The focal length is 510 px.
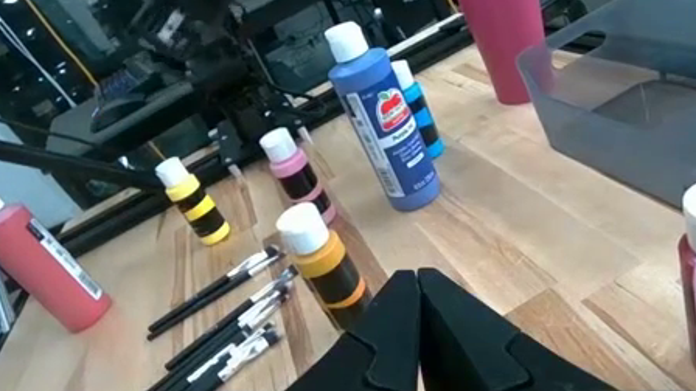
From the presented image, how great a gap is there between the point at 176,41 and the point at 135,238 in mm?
301

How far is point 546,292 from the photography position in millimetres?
307

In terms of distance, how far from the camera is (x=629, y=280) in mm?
287

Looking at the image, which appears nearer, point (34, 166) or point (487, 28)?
point (487, 28)

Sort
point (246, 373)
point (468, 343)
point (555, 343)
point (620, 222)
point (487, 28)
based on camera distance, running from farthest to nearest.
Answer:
point (487, 28) → point (246, 373) → point (620, 222) → point (555, 343) → point (468, 343)

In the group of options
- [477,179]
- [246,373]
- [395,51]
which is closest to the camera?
[246,373]

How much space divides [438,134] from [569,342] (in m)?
0.316

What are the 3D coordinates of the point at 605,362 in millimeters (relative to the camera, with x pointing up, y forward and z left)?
(-87, 253, -134)

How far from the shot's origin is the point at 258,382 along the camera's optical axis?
1.160 feet

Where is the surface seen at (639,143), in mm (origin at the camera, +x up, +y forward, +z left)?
(35, 324, -194)

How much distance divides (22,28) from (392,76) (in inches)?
149.23

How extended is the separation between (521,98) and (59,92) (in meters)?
3.738

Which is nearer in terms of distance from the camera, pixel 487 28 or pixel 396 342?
pixel 396 342

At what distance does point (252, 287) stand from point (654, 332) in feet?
1.051

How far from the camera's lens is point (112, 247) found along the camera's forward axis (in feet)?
2.249

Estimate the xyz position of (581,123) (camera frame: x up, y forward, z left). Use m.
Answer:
(0.056, 0.380, -0.181)

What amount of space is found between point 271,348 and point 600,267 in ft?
0.777

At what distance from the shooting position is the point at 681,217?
12.10 inches

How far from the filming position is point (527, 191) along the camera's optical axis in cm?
39.9

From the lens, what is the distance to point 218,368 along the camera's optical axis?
1.234 ft

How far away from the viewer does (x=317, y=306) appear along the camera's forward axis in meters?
0.394

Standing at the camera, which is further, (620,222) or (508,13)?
(508,13)

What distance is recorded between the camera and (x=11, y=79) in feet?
11.177
